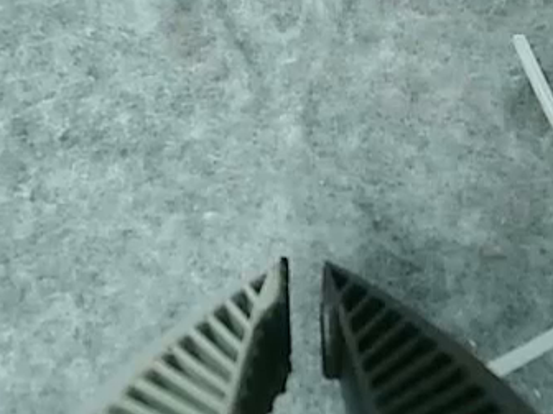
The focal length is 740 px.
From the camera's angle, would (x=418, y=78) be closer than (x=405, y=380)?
No

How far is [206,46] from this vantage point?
16.7 cm

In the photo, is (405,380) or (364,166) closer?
(405,380)

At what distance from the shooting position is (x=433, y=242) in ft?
0.493

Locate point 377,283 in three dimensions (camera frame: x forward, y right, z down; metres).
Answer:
(0.151, 0.021, 0.016)

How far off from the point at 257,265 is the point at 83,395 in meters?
0.043

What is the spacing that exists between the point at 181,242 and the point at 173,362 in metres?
0.051

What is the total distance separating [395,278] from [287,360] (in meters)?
0.032

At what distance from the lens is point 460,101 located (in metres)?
0.155

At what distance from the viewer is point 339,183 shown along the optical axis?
0.513ft

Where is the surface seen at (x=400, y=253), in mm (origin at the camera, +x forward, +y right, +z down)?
(151, 26, 10)

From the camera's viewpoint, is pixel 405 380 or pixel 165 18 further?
pixel 165 18

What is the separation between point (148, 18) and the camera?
0.561 feet

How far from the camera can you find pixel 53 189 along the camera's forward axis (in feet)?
0.547

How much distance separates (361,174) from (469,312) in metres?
0.036

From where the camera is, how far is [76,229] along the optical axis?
0.538ft

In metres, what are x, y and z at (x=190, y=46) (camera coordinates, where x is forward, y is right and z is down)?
(0.169, -0.019, -0.036)

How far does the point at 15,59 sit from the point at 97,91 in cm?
2.1

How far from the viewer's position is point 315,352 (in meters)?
0.150

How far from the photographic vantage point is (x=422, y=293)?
0.149 m
